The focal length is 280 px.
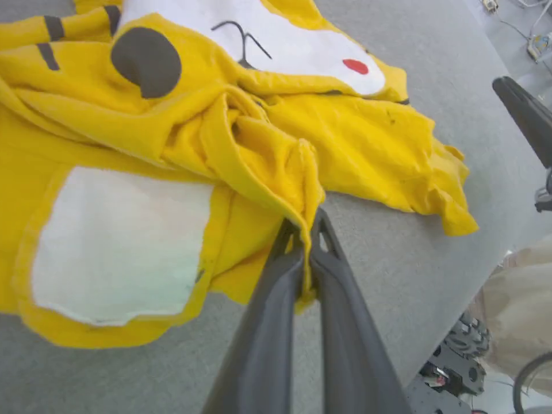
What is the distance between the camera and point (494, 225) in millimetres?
265

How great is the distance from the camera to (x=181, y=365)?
0.131 meters

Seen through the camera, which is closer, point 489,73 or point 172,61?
point 172,61

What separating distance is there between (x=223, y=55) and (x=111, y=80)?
0.054 m

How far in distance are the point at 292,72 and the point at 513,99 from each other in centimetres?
19.4

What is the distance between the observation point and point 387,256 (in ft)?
0.641

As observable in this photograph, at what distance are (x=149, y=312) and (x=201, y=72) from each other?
11.3 cm

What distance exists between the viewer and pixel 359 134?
0.183m

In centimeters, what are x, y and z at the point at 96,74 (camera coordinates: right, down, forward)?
(-8.2, -6.0, 12.8)

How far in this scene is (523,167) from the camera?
0.323 m

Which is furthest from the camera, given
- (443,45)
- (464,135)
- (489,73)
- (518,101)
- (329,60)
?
(489,73)

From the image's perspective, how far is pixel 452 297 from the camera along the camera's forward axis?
21.5 centimetres

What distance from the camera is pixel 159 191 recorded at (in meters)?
0.125

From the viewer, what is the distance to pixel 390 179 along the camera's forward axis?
0.200 metres

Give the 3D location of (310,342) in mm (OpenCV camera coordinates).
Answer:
(19, 76, 159)

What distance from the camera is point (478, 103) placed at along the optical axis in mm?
316

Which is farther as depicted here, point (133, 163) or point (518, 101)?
point (518, 101)

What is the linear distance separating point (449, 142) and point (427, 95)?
0.053 m

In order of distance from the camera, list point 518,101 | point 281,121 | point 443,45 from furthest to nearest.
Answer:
point 443,45
point 518,101
point 281,121

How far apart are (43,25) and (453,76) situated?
375mm

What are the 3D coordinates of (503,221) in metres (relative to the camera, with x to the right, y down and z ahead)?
(0.239, 0.015, 0.274)

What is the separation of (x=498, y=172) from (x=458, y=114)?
81 mm
